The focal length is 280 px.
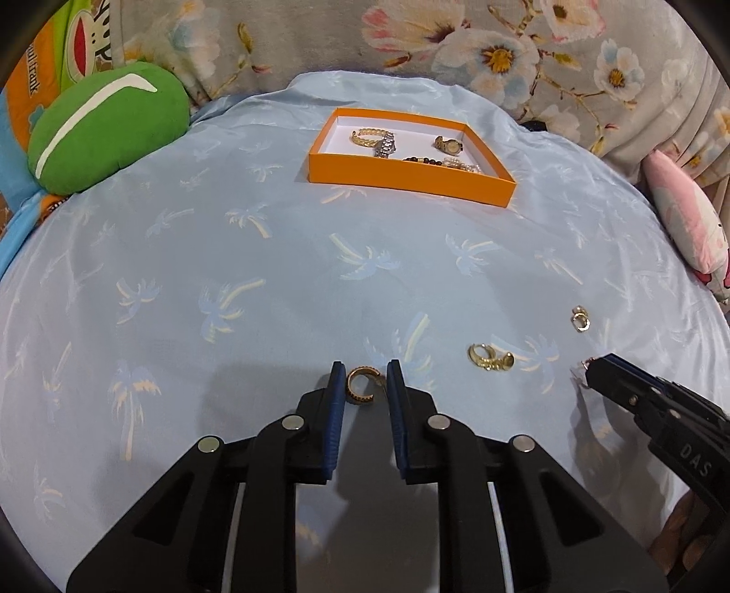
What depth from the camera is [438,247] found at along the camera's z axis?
20.0 cm

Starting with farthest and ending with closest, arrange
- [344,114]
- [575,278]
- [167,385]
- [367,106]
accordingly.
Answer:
[367,106]
[344,114]
[575,278]
[167,385]

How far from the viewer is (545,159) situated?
1.235 feet

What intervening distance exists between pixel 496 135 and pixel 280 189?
36.3 cm

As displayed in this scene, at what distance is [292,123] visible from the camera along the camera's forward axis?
36.5cm

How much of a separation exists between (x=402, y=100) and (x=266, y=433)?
0.510 m

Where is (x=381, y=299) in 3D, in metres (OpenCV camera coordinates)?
(0.009, 0.002, 0.162)

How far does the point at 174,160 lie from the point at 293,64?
0.958ft

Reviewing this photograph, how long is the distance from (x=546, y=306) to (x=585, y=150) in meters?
0.597

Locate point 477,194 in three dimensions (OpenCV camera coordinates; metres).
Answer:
(0.112, -0.101, 0.249)

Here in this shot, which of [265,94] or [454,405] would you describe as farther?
[265,94]

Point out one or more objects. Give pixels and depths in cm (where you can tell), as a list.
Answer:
- pale blue palm-print cloth (274, 256): 18.0 cm
- gold hoop earring (361, 386)

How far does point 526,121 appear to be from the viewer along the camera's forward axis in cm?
46.7

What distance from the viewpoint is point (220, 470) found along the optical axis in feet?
0.188

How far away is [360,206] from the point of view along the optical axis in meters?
0.228

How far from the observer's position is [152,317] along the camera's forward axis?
0.449 feet

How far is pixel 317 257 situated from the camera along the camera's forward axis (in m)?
0.181

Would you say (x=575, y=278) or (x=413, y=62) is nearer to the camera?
(x=575, y=278)
